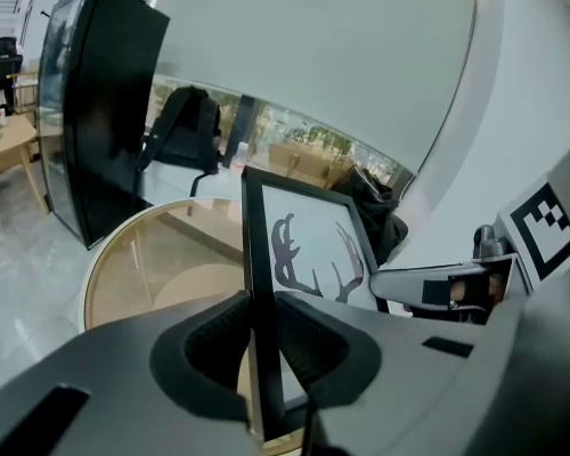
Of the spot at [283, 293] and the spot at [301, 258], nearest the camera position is the spot at [283, 293].
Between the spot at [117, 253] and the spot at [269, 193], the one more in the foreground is the spot at [269, 193].
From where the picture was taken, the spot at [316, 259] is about 14.4 cm away.
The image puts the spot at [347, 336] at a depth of 6.1 cm.
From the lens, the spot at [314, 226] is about 15.3 cm away.
